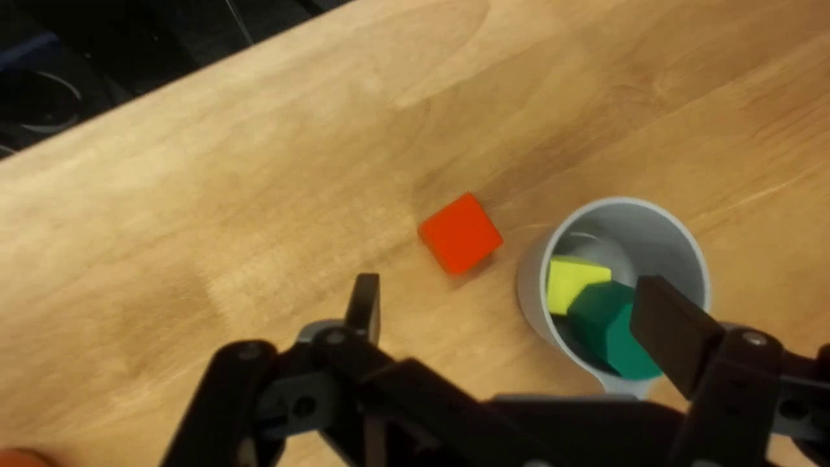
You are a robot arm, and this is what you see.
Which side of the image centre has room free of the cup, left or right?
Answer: left
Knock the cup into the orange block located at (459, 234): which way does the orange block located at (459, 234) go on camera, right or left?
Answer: left
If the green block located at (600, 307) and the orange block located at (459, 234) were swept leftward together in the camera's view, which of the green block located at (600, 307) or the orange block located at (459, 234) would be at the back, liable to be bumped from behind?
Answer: the green block
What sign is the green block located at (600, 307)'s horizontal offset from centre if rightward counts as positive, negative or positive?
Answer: positive
